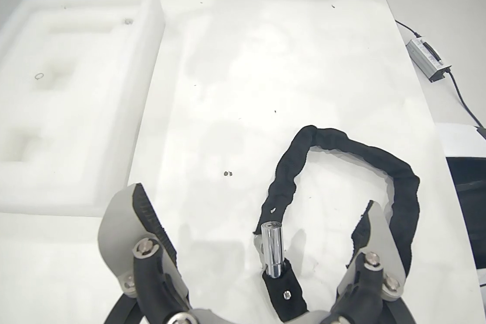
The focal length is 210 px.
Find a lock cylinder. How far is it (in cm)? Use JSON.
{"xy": [273, 249], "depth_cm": 18.2}
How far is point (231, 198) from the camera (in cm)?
23.0
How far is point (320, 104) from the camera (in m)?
0.280
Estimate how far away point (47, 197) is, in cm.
17.5
